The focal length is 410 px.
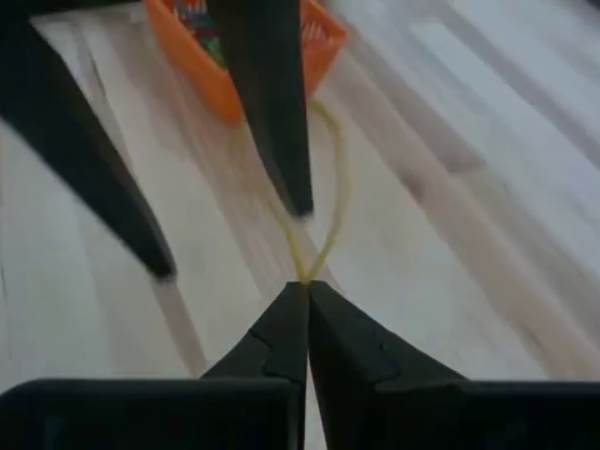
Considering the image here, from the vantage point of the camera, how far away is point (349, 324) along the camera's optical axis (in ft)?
0.261

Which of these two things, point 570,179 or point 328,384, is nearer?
point 328,384

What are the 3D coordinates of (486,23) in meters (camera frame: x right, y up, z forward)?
(0.204, 0.222, 0.461)

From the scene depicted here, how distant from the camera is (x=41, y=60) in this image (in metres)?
0.077

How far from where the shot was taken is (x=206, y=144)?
0.296 m

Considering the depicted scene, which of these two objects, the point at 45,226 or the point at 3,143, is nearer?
the point at 45,226

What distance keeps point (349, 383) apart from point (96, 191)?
6.3cm

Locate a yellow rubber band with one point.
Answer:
(331,163)

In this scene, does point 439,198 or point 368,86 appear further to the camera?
point 368,86

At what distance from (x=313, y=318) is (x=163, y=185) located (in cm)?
21.1

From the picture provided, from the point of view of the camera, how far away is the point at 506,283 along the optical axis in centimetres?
27.6

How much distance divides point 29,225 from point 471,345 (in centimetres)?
27.7

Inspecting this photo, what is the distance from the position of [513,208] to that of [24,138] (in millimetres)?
320

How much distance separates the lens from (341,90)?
356 mm

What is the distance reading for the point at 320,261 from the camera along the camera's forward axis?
25.9 centimetres

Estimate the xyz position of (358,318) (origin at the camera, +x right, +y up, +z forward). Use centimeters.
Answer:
(1.1, -1.9, 8.3)

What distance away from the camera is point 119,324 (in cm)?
21.5

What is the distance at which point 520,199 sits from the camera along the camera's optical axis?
32.1 cm
